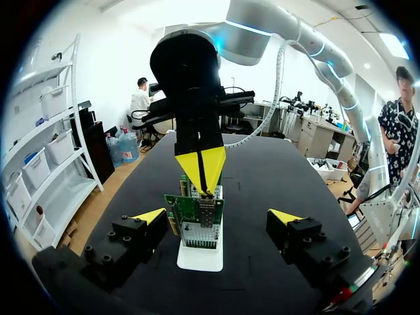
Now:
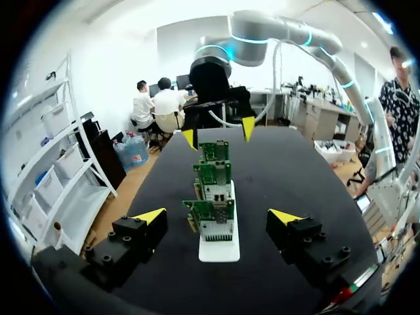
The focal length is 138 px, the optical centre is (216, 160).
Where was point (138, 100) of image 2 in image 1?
[137, 96]
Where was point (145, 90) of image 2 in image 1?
[145, 88]
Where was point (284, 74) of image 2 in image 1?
[283, 88]
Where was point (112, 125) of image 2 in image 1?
[108, 118]
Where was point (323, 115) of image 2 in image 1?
[318, 132]
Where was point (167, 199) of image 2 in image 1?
[151, 196]
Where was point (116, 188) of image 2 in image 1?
[103, 182]
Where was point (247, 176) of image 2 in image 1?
[237, 183]
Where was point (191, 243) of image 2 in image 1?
[171, 246]
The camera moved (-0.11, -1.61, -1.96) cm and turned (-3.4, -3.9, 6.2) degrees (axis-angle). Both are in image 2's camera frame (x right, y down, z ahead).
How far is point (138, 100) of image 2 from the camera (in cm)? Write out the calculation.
Match in image 1: (137, 96)
Lens distortion: too large to triangulate
Estimated depth ≈ 184.7 cm
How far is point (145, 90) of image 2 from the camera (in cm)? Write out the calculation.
Match in image 1: (145, 88)
Lens distortion: too large to triangulate
Estimated depth ≈ 188.6 cm
